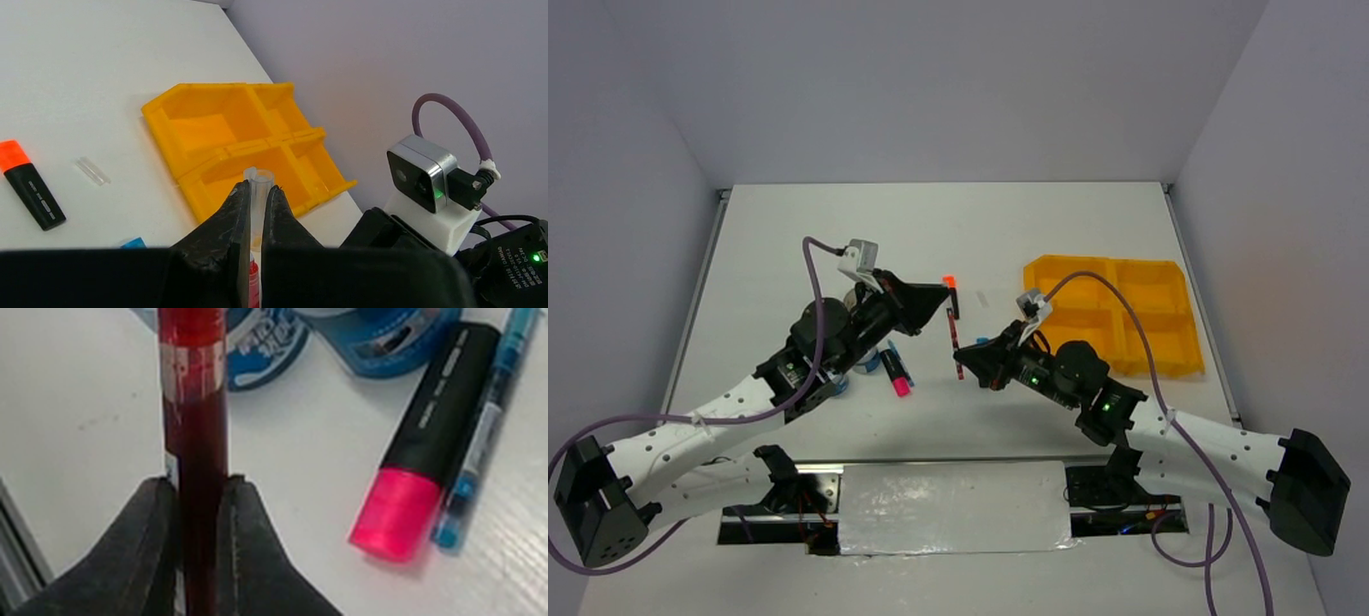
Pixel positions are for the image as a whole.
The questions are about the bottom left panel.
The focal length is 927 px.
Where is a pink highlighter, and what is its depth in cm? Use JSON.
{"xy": [422, 452], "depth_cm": 35.6}
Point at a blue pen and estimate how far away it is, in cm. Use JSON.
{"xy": [492, 405], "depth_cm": 35.8}
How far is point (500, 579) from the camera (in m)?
0.329
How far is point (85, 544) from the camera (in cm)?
45.7
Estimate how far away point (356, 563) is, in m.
0.365
